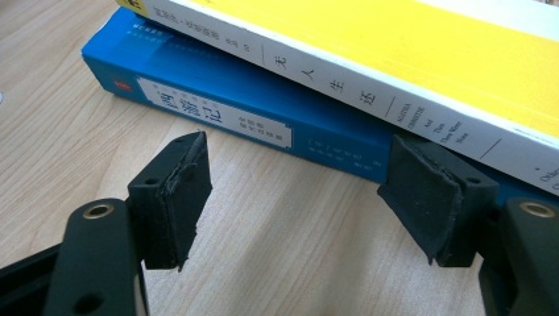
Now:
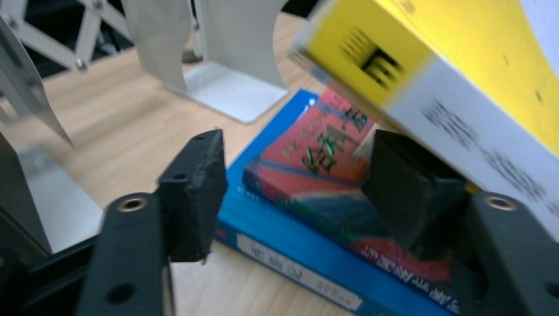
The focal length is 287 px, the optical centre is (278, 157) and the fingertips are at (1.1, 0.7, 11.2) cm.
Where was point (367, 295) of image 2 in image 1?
[295, 119]
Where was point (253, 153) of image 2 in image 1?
out of view
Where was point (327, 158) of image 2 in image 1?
out of view
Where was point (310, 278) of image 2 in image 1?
[231, 117]
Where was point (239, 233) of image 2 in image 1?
[138, 78]
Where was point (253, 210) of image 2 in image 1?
[151, 46]
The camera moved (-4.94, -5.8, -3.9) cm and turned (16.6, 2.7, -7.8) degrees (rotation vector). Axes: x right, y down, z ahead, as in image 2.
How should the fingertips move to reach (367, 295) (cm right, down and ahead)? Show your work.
In image 1: (295, 119)
Lens distortion: small
Corrected for the turn = (295, 119) rotated by (-16.6, -2.7, 7.8) degrees = (281, 204)
Shift in y = 204 - 295 = -91 px
Pixels from centre = 204 - 157 = 47 px
Depth = (focal length * move down - pixels from centre * move ahead) / shift = (287 * (-5.8) - 47 * (-3.9)) / (-91) = (-1664.6 - (-183.3)) / (-91) = -1481.3 / (-91) = 16.3 cm
Right of the camera = (x - centre x) * depth / focal length = (367 - 278) * 16.3 / 287 = 5.1 cm
Down from the camera = (y - centre y) * depth / focal length = (295 - 157) * 16.3 / 287 = 7.8 cm
From the fingertips = (right, down, depth) - fingertips = (5.1, 7.8, 16.3) - (1.1, 0.7, 11.2) = (4.0, 7.1, 5.1) cm
Between the fingers? no
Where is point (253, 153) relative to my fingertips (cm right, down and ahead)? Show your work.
In image 1: out of view, so can't triangulate
Depth by eye: about 22.8 cm
Right of the camera = (x - centre x) * depth / focal length = (253 - 278) * 22.8 / 287 = -2.0 cm
Down from the camera = (y - centre y) * depth / focal length = (153 - 157) * 22.8 / 287 = -0.3 cm
From the fingertips = (right, down, depth) - fingertips = (-2.0, -0.3, 22.8) - (1.1, 0.7, 11.2) = (-3.1, -1.0, 11.6) cm
Between the fingers? no
